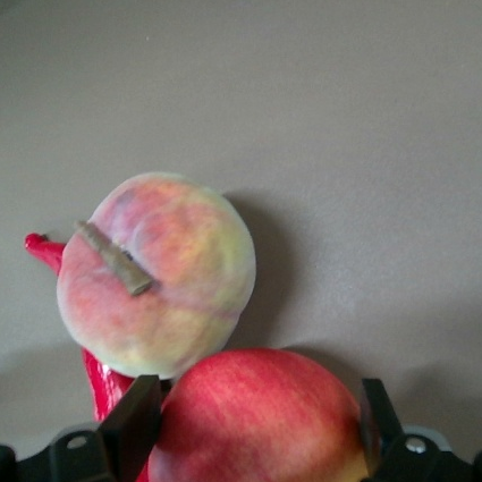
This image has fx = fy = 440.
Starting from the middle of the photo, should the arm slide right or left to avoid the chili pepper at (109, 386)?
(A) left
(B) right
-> (B)
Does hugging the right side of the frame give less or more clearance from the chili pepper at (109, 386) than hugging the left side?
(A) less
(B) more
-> (B)
